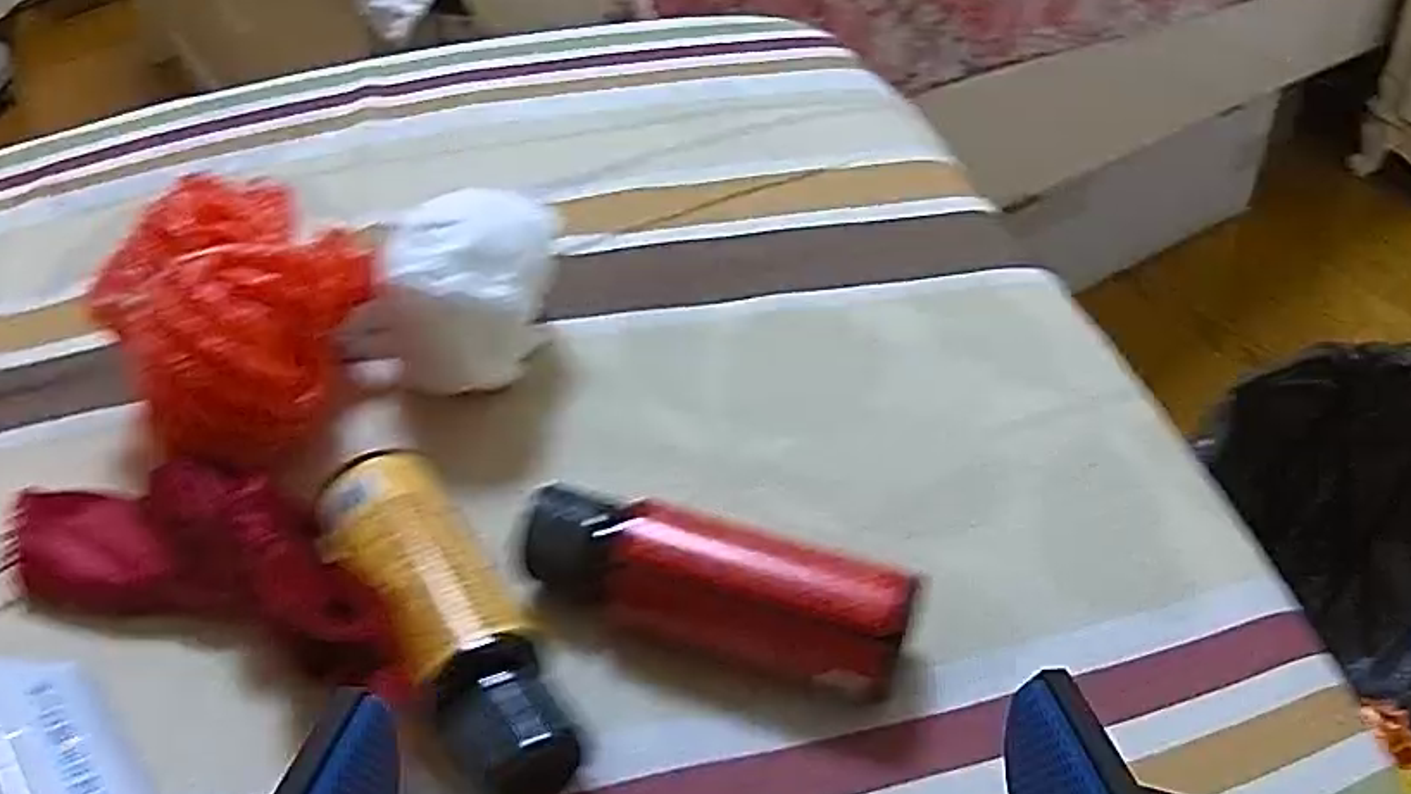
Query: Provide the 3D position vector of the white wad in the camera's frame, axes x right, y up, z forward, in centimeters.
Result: (-4.4, 2.8, 20.2)
